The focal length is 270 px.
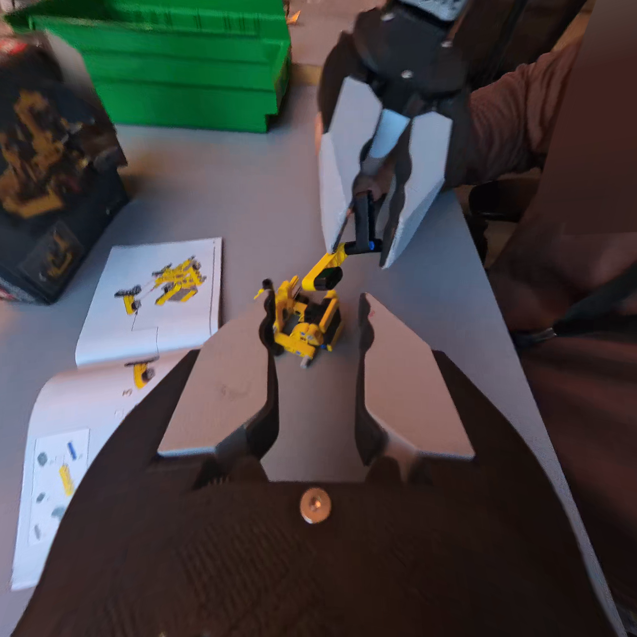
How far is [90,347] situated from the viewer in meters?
0.20

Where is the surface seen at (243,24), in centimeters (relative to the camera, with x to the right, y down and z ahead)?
(-11.9, -46.4, 42.1)

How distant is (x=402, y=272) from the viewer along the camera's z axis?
0.836 feet

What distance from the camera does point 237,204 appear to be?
298 mm

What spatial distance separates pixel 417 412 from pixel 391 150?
19.6cm

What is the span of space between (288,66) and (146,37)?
216mm

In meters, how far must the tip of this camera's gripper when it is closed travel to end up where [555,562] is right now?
0.13

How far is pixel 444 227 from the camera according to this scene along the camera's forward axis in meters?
0.29

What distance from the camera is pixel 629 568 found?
0.521ft

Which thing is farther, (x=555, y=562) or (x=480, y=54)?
(x=480, y=54)

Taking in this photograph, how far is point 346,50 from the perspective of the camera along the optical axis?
0.514 feet

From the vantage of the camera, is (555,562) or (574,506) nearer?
(555,562)

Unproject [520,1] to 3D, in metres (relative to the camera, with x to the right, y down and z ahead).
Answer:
(0.394, -0.618, 0.520)

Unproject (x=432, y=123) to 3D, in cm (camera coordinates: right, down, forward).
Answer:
(6.8, -11.5, 15.8)

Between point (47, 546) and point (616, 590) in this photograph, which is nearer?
point (47, 546)

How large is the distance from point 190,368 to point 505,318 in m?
0.30

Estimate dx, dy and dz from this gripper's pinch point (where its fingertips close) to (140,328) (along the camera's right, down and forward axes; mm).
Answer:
(-138, 23, 55)

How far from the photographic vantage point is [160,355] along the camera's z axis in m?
0.19

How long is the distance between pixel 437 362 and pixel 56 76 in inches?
13.01

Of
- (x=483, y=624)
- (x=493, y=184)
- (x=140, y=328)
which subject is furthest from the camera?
(x=493, y=184)

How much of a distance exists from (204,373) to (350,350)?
0.14 m

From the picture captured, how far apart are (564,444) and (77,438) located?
0.31m

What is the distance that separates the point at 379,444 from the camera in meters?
0.07

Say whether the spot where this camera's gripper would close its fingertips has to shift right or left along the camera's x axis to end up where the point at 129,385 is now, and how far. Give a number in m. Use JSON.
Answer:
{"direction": "left", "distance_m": 0.117}

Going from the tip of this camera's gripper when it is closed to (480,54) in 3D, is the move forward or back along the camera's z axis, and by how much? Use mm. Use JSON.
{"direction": "forward", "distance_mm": 754}

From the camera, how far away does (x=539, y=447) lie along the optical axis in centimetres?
17.7

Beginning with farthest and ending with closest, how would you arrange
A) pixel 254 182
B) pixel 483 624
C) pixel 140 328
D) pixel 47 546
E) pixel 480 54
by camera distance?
pixel 480 54
pixel 254 182
pixel 140 328
pixel 47 546
pixel 483 624
